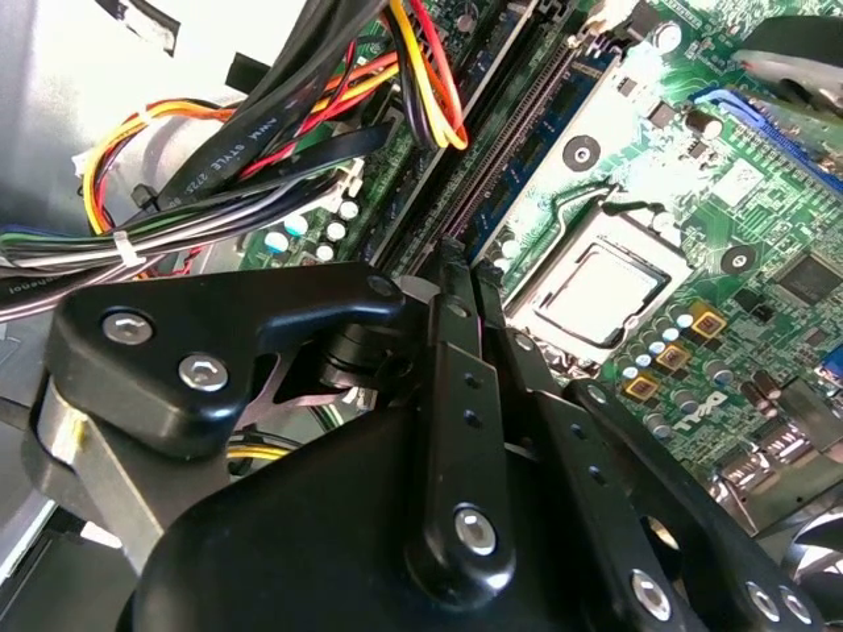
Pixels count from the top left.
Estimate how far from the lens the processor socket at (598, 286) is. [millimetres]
188
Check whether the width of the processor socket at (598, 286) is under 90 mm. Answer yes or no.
Yes.
